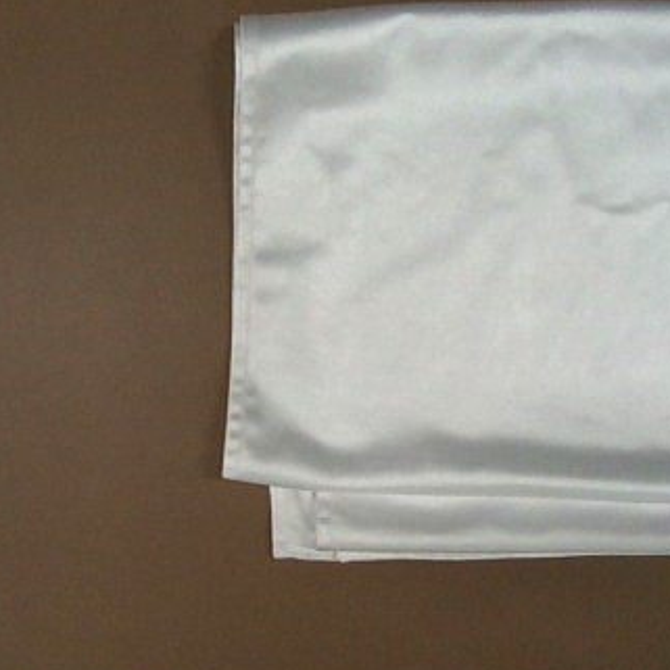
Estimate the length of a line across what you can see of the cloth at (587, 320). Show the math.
True span ~ 35.7 cm
Opposite edges: (582, 7), (592, 554)
Span in pixels = sqrt((592 - 582)**2 + (554 - 7)**2) = 547 px
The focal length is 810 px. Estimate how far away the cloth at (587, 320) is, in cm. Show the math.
Distance from the camera = focal length * true span / span in pixels = 810 * 35.7 / 547 = 52.9 cm
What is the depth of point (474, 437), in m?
0.54
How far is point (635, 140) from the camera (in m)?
0.53
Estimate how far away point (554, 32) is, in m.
0.52
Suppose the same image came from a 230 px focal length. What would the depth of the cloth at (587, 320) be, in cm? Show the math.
Distance from the camera = focal length * true span / span in pixels = 230 * 35.7 / 547 = 15.0 cm
